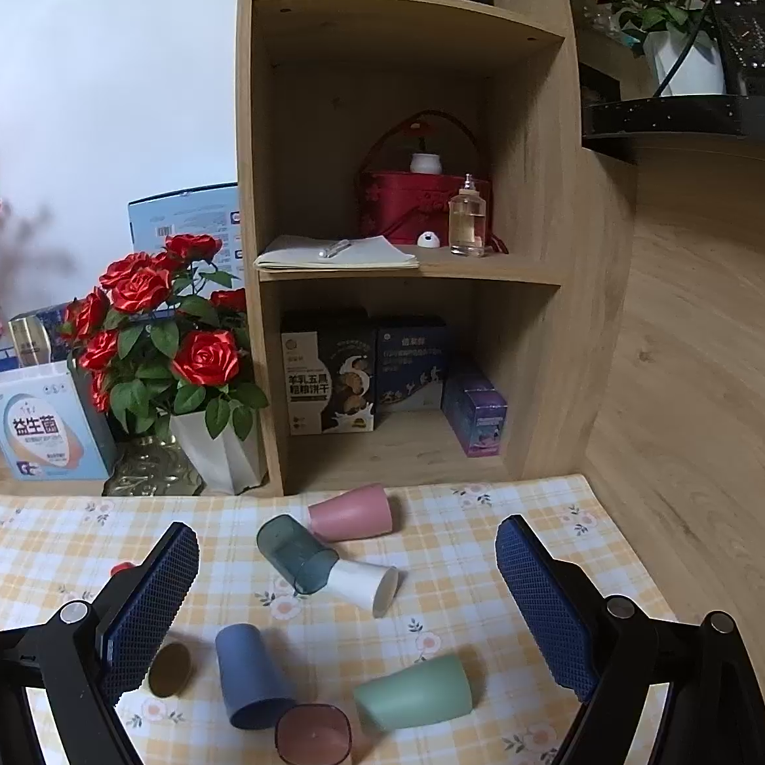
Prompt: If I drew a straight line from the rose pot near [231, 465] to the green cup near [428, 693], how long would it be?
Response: About 44.7 centimetres

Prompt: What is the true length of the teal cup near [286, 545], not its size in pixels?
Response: About 10.8 centimetres

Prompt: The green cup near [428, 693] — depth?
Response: About 30.1 centimetres

